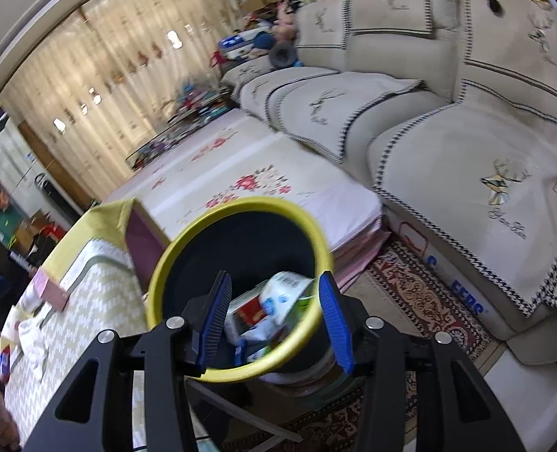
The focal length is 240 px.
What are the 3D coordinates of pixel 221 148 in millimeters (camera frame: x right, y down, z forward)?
(-418, -568, 1654)

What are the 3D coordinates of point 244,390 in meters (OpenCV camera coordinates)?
(-0.120, 0.604, 0.718)

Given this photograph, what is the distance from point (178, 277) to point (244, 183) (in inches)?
38.41

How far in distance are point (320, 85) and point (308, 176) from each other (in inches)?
18.93

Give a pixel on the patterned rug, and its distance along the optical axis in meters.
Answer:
(423, 298), 0.735 meters

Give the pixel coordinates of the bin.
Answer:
[183, 260]

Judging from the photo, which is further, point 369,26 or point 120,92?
point 120,92

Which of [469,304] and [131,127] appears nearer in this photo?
[469,304]

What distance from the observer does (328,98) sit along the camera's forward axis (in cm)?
89.9

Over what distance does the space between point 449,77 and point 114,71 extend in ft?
9.72

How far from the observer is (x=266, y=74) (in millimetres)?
1568

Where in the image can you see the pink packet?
(49, 291)

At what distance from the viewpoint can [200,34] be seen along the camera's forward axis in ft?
6.21

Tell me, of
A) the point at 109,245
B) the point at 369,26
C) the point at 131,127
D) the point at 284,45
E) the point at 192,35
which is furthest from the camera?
the point at 131,127

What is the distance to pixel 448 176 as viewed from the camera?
0.48 metres

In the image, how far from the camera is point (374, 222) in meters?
0.83

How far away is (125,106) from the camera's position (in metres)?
2.08

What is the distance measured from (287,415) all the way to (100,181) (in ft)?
9.95

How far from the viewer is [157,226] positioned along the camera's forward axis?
600 millimetres

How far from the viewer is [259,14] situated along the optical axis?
5.623 ft
